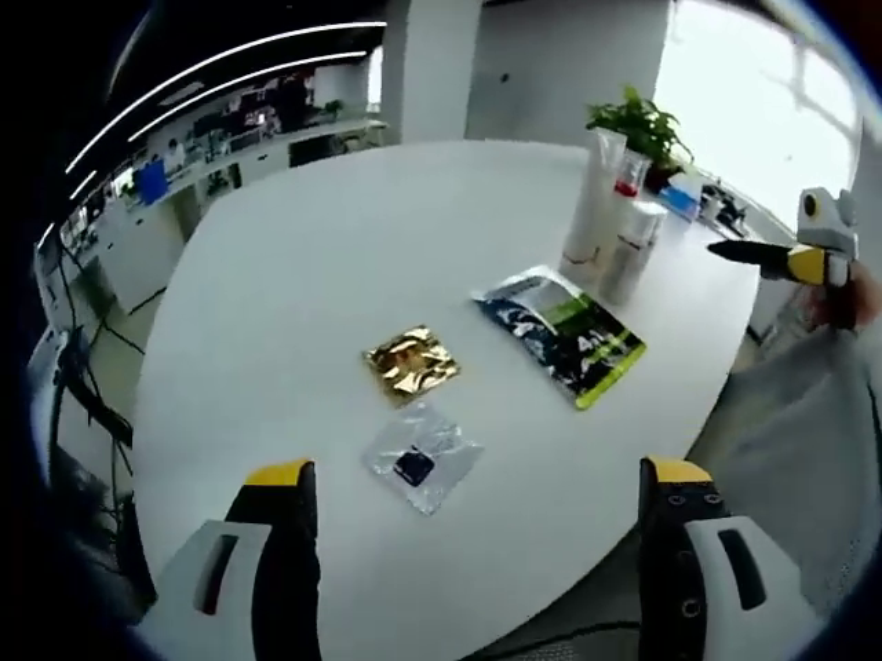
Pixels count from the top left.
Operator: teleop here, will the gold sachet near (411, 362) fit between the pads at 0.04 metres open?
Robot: no
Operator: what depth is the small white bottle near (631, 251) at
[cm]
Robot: 25.6
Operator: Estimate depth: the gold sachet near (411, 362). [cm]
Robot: 23.8
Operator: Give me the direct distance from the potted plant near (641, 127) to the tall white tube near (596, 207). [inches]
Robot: 33.5
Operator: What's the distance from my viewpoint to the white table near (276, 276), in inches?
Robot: 12.2
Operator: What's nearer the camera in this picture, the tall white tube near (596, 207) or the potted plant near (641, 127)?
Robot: tall white tube
